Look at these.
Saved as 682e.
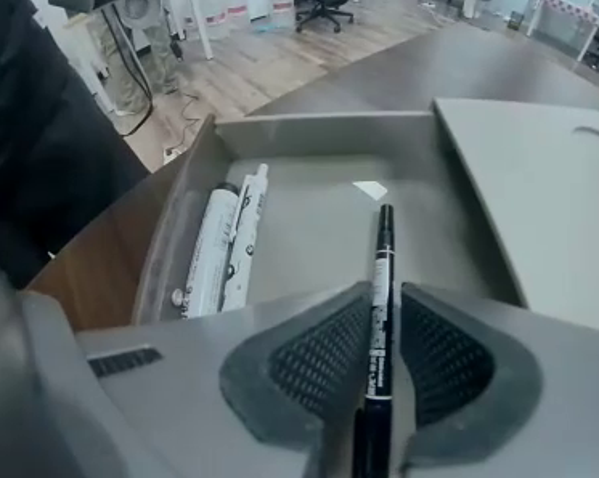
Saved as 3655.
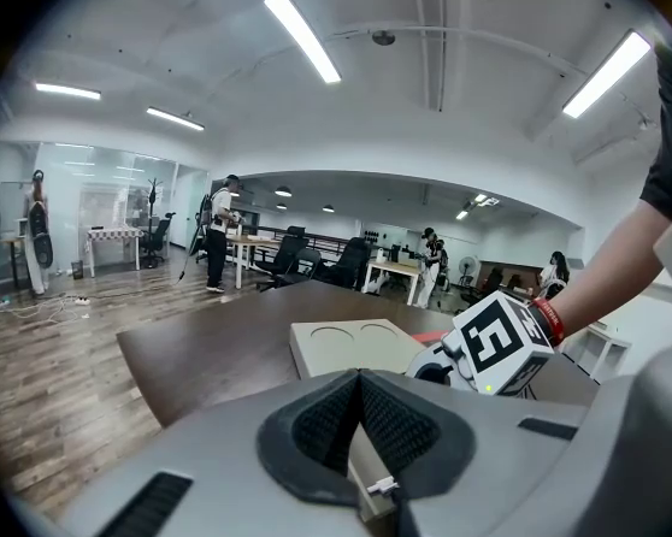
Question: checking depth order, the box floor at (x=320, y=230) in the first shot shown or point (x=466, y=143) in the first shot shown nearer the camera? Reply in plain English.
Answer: It's point (x=466, y=143) in the first shot shown.

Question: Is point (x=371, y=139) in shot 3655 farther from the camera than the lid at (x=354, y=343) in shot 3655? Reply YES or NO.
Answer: YES

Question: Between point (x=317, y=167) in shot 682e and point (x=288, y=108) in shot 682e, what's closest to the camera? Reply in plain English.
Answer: Point (x=317, y=167) in shot 682e sits closer.

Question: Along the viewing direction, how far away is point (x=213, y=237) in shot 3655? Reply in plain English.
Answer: It's about 2369 mm away.

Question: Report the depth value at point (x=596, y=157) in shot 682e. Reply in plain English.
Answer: The camera is 70 mm from point (x=596, y=157) in shot 682e.

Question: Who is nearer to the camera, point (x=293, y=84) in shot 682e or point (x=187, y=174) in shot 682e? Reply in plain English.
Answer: point (x=187, y=174) in shot 682e

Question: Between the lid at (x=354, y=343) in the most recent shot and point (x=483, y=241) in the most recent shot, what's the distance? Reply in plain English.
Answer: About 5486 mm.

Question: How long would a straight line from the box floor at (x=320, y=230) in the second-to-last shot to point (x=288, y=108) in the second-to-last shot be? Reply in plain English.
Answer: Around 126 mm.

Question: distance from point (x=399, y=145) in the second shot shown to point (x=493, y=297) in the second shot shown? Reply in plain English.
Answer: Approximately 3064 mm.

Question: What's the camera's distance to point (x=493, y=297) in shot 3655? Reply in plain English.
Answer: The camera is 130 mm from point (x=493, y=297) in shot 3655.

